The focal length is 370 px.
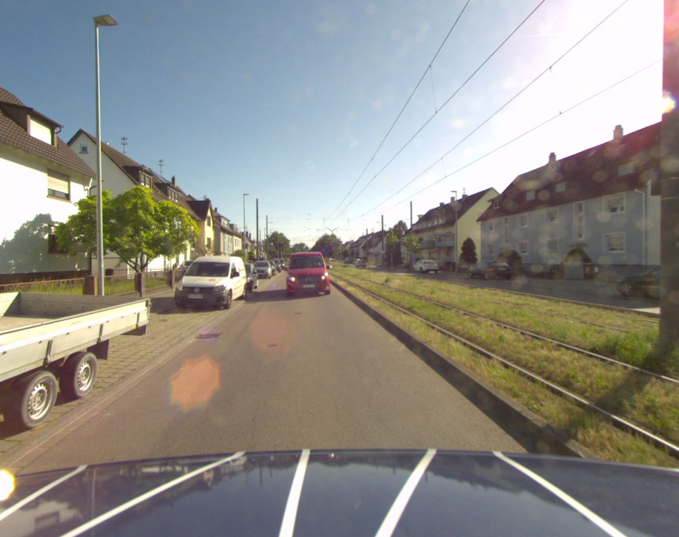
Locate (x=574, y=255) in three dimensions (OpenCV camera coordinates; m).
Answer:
(16.57, -0.98, 28.36)

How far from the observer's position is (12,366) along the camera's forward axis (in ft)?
9.48

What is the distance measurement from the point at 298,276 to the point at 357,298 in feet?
9.38

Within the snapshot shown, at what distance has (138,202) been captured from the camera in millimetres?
16455

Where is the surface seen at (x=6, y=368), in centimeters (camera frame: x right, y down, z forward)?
(-275, 82, 282)

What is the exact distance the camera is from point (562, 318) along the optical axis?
396 inches

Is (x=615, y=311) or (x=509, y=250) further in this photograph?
(x=509, y=250)

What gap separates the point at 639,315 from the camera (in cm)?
1155

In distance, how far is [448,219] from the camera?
6025 centimetres

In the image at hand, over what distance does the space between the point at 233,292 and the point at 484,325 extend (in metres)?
7.99

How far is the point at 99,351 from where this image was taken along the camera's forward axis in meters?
4.31

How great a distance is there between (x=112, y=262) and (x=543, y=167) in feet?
146

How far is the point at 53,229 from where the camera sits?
55.9 feet

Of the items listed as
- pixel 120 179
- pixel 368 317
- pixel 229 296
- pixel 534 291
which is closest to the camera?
pixel 368 317

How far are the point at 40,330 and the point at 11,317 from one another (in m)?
0.65

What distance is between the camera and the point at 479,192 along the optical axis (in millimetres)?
60137

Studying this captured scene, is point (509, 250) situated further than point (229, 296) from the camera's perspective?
Yes

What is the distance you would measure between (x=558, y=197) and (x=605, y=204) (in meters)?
5.77

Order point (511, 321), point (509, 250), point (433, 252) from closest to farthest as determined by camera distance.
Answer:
1. point (511, 321)
2. point (509, 250)
3. point (433, 252)

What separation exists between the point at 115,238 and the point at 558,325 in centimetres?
1754

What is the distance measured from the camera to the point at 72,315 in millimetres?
5541

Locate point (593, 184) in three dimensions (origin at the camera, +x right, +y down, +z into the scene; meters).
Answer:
(20.13, -6.79, 31.88)

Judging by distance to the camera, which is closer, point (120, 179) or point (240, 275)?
point (240, 275)
